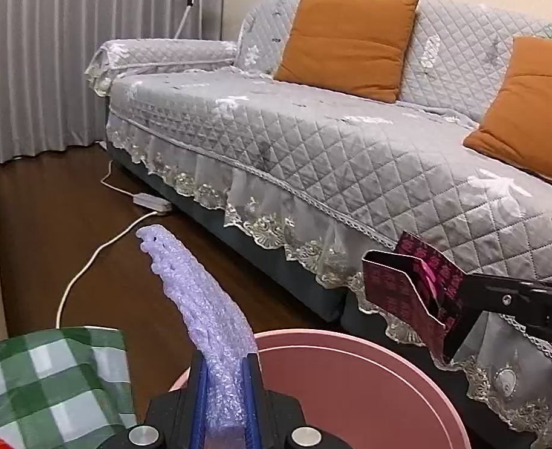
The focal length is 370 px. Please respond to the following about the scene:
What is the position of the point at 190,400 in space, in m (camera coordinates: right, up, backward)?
(-0.021, -0.045, -0.087)

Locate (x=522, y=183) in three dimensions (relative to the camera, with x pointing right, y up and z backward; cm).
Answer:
(35.3, 7.0, -44.6)

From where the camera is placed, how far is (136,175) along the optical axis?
1.355 meters

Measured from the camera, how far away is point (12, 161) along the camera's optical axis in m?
1.670

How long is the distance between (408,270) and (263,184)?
550 mm

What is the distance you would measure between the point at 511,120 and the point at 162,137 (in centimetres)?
91.5

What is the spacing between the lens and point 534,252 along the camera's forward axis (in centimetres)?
37.5

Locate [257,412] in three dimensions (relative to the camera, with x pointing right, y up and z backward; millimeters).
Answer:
(-4, -47, -85)

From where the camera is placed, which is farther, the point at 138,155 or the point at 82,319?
the point at 138,155

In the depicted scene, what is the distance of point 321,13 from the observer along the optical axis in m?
1.252

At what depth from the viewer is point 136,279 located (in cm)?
85.0

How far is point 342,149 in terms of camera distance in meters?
0.588

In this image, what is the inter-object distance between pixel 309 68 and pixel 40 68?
1.425 m

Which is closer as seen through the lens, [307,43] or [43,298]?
[43,298]

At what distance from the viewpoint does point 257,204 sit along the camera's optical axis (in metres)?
0.769

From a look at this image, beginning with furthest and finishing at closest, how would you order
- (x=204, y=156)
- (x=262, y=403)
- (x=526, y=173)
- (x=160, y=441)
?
(x=204, y=156)
(x=526, y=173)
(x=262, y=403)
(x=160, y=441)

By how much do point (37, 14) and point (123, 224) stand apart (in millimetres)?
1416

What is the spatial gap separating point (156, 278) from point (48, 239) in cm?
42.0

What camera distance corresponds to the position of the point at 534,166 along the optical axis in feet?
1.682

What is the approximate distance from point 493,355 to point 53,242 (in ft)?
3.627

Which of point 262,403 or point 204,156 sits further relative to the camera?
point 204,156

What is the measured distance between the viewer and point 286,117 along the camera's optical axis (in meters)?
0.675

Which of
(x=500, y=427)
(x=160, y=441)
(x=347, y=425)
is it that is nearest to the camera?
(x=160, y=441)
